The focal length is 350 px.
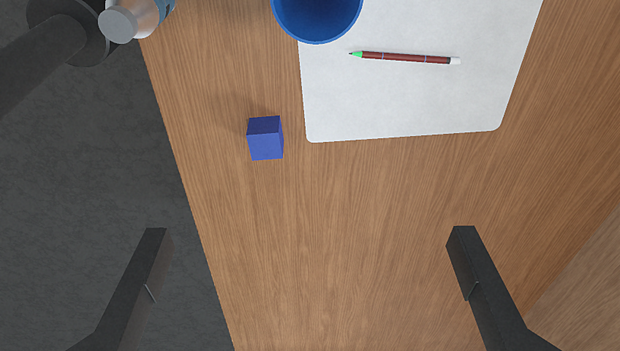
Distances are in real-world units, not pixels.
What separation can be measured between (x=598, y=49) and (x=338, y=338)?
895 millimetres

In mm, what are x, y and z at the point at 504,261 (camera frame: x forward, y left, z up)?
(775, -432, -190)

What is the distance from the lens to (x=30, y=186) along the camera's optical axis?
58.83 inches

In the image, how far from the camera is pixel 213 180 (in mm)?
602

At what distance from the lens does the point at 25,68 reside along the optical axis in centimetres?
31.9

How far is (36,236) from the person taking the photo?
1.71 metres

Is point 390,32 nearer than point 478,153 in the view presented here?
Yes

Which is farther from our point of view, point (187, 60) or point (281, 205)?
point (281, 205)

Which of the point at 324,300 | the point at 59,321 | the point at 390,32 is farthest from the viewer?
the point at 59,321

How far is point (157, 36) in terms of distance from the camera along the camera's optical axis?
44.1cm

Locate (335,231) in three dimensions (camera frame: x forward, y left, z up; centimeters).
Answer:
(69.6, -5.2, -11.1)

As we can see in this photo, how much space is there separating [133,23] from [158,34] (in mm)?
130

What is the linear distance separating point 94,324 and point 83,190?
1282 mm

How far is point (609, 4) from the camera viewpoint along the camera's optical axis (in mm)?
426

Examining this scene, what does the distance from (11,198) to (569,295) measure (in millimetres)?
2047

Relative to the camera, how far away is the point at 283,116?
1.707 ft

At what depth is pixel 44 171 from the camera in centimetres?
144.3
